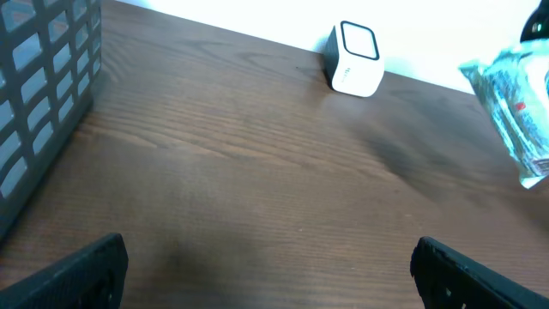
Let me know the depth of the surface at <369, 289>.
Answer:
Around 24.6cm.
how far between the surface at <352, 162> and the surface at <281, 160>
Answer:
~10.1cm
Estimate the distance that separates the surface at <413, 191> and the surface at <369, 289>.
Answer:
roughly 16.7cm
